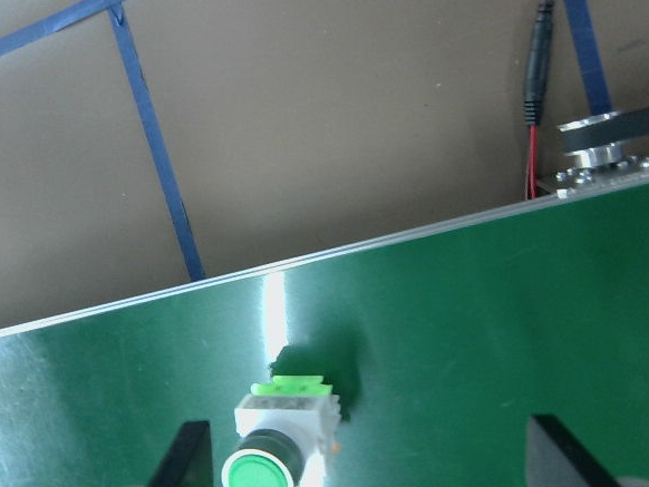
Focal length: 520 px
> camera to the button at pixel column 274, row 451 distance pls
8.2 inches
> Depth estimate for the point at column 464, row 65, please.
10.5 inches
> How much distance separates the camera from the point at column 147, row 163?
12.4 inches
> Guess how far the point at column 346, row 207 is from the lens.
11.5 inches
> How much distance separates the camera from the point at column 368, row 457?
9.5 inches
> Under 20 inches from the camera, the point at column 474, row 392? Answer yes or no.
yes
